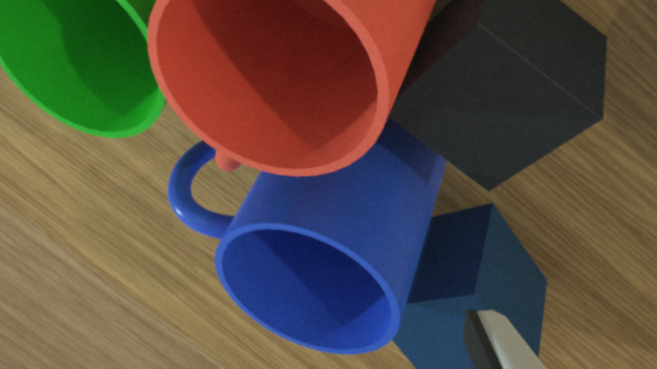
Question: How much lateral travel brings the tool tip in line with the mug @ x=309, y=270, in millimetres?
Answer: right by 40 millimetres

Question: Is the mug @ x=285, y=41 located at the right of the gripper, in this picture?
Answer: yes

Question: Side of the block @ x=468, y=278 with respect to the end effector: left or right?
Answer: right

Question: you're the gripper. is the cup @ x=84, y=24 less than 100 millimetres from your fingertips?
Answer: no

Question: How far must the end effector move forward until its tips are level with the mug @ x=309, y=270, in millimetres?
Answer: roughly 157 millimetres

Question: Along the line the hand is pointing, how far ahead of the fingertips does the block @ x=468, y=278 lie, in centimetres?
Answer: roughly 13.5 centimetres

